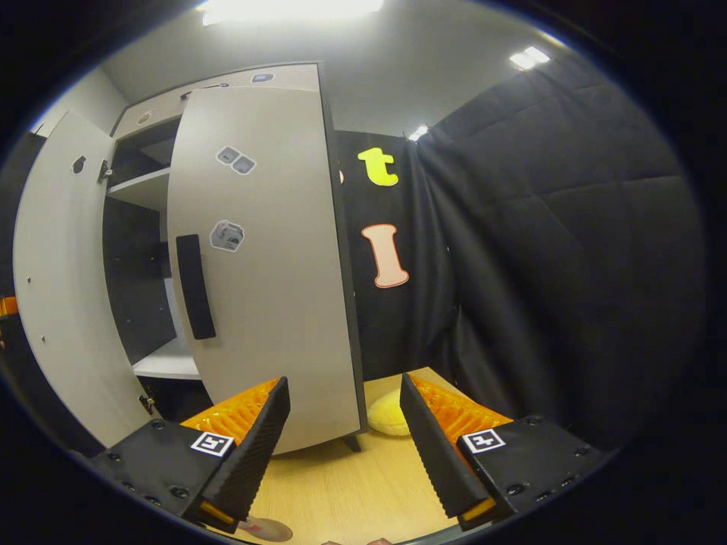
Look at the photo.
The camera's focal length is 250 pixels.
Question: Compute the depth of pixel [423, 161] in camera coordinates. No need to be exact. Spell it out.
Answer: one hundred twenty-five centimetres

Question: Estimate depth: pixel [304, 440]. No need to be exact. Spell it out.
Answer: thirty-five centimetres

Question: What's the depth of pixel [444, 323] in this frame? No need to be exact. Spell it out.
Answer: one hundred nine centimetres

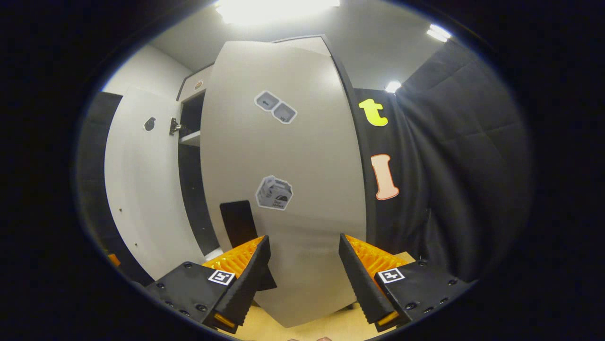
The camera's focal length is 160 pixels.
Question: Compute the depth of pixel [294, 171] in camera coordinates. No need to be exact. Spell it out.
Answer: twenty-four centimetres

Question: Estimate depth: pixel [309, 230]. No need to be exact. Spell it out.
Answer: twenty-four centimetres

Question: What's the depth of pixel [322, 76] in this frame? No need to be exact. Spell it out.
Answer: twenty-six centimetres

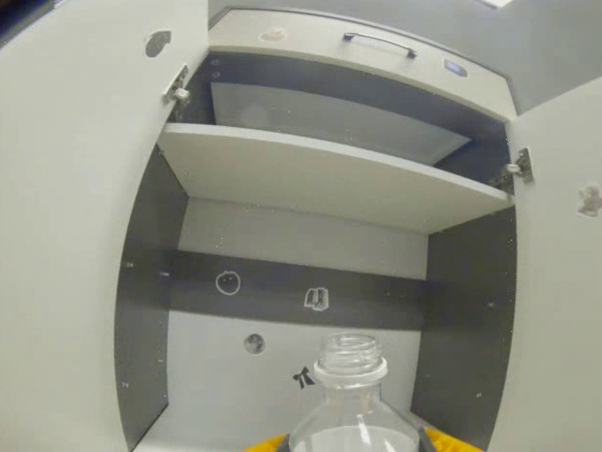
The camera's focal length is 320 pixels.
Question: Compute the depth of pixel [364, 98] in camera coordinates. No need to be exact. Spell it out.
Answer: forty-four centimetres

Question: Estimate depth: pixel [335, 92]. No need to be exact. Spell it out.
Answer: forty-four centimetres

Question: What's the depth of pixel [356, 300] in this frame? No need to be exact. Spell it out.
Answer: fifty-two centimetres

